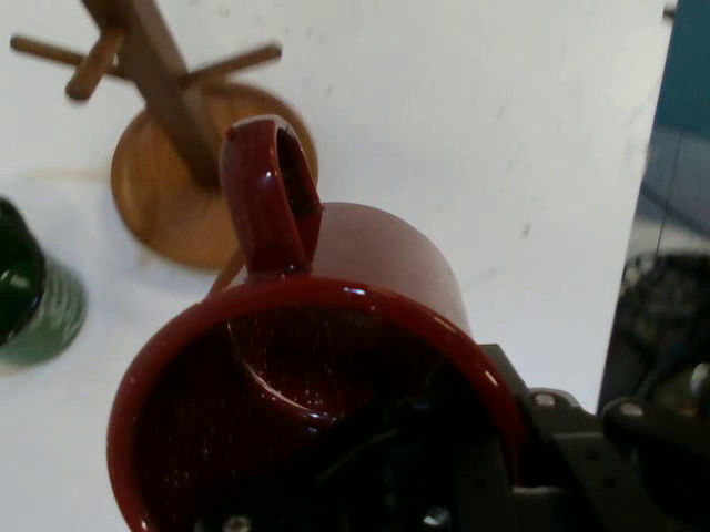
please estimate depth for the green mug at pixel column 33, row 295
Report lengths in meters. 0.401 m
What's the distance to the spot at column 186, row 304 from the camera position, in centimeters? 47.2 cm
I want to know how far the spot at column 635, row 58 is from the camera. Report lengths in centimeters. 52.0 cm
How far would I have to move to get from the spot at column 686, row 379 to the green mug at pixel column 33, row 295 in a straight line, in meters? 0.718 m
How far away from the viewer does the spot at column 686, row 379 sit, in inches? 31.7 in
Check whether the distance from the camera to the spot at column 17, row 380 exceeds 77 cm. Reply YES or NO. NO
